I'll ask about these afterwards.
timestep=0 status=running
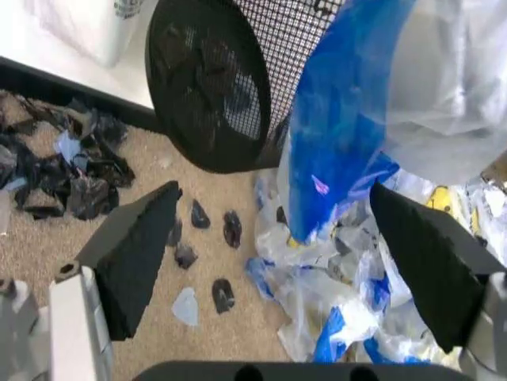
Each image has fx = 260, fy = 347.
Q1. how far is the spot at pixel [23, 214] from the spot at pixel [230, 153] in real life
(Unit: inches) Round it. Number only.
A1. 12

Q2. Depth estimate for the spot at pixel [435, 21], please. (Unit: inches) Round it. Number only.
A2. 4

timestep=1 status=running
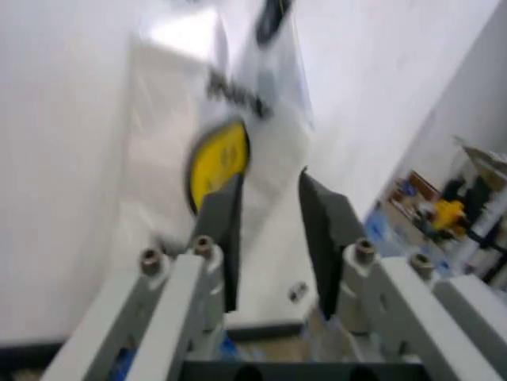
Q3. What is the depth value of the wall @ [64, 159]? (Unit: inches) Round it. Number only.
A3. 13

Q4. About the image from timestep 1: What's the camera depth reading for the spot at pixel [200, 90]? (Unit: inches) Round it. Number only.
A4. 11

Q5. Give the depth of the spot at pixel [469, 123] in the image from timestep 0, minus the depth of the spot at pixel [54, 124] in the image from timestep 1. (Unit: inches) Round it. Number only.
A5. -8

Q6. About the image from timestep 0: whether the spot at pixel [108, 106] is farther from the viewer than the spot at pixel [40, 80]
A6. Yes.

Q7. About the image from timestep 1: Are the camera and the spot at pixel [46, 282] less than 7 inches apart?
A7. No.

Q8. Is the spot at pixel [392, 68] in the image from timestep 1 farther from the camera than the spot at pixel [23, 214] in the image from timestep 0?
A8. Yes.

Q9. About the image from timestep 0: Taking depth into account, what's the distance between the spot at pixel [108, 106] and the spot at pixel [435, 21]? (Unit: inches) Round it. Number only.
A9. 21

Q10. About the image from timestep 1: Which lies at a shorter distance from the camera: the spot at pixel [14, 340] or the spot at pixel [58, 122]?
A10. spot at pixel [58, 122]

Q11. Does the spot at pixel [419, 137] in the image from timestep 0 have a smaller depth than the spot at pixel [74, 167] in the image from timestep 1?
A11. Yes.

